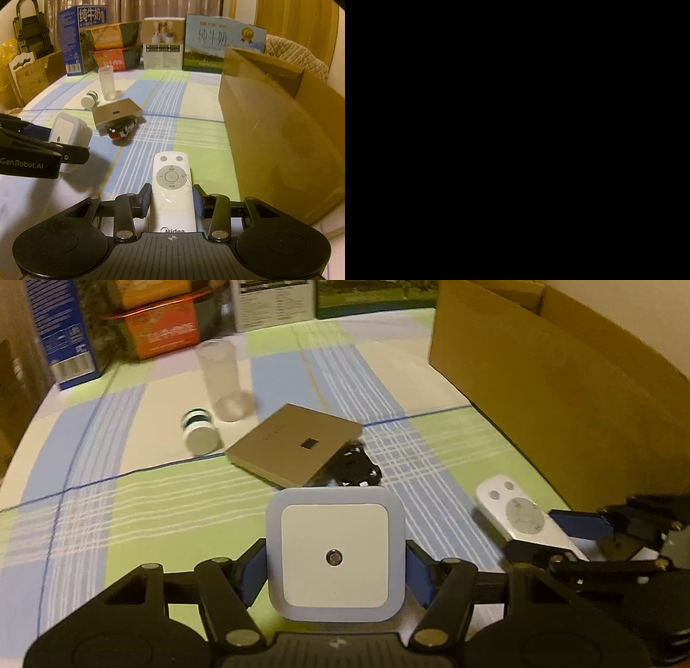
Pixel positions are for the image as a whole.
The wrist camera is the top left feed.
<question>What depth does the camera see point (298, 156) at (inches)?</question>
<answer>Looks like 3.0 inches.</answer>
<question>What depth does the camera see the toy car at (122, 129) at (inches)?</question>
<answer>Looks like 9.2 inches.</answer>
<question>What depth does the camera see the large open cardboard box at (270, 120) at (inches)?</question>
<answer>Looks like 4.6 inches.</answer>
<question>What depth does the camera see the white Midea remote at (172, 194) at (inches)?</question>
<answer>Looks like 5.2 inches.</answer>
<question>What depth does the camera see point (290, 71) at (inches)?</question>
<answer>Looks like 11.0 inches.</answer>
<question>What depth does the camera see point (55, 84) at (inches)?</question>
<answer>Looks like 18.3 inches.</answer>
